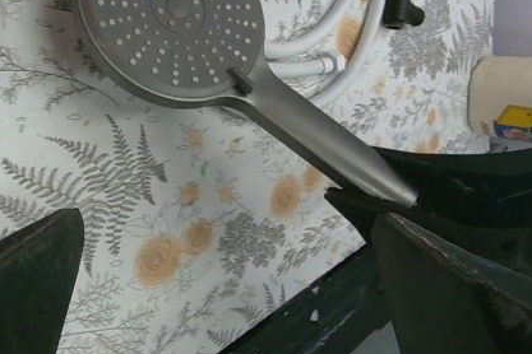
| the slim handle seen at (x=274, y=106) left-right relation to gripper | right |
| the slim handle seen at (x=274, y=106) depth along approach from the fingertips | 137 mm |
